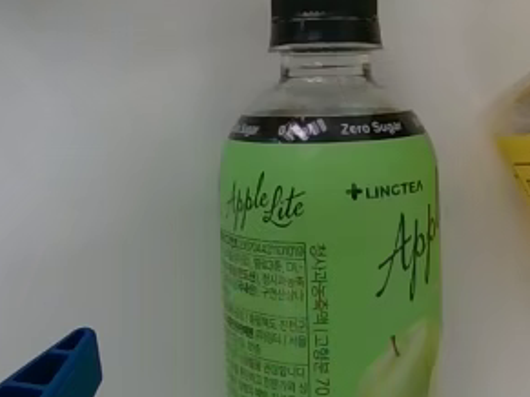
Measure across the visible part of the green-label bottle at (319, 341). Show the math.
True span ≈ 5.9 cm
Endpoints: (226, 343), (439, 339)
Span in the image = sqrt((439 - 226)^2 + (343 - 339)^2) = 213 px
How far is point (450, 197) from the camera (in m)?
0.26
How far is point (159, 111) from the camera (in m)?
0.22
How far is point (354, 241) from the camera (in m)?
0.18
